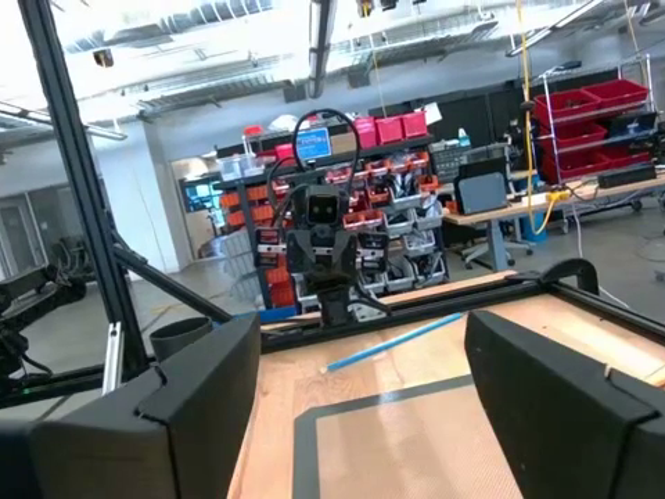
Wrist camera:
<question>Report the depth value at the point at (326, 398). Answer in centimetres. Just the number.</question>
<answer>57</answer>
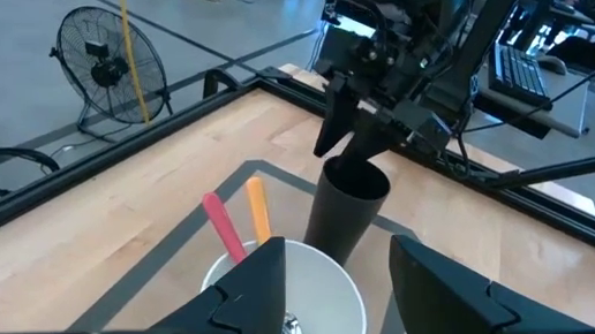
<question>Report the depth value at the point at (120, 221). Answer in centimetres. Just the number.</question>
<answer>44</answer>
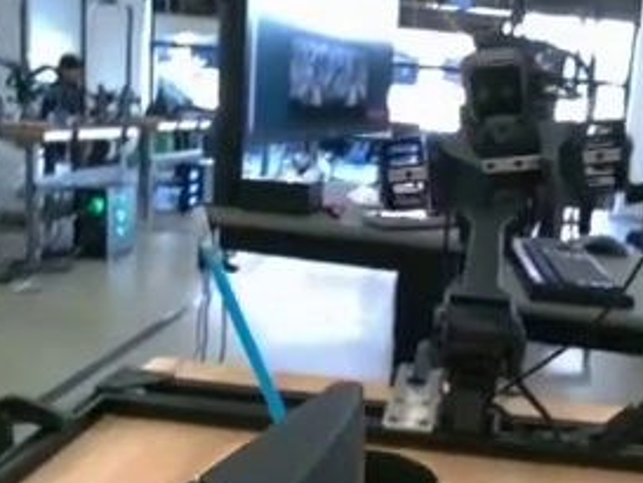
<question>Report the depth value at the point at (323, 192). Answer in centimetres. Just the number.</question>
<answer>132</answer>
